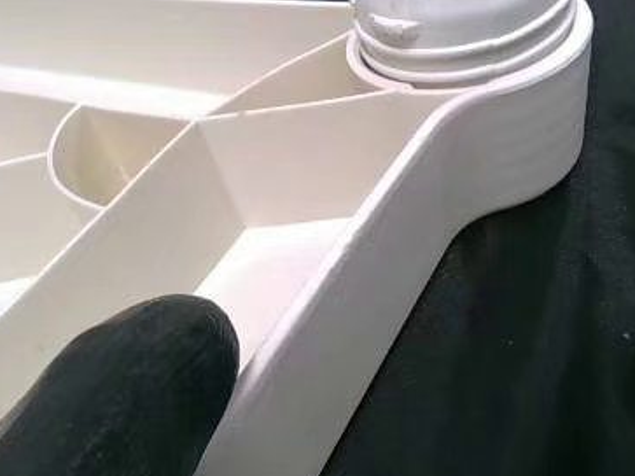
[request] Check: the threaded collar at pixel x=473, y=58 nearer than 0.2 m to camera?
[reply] yes
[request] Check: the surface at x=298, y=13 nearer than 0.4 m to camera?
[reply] yes
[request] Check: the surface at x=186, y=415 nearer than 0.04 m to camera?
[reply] no
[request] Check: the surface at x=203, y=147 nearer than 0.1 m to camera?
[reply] no
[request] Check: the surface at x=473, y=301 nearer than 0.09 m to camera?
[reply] no
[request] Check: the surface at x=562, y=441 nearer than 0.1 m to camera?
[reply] no
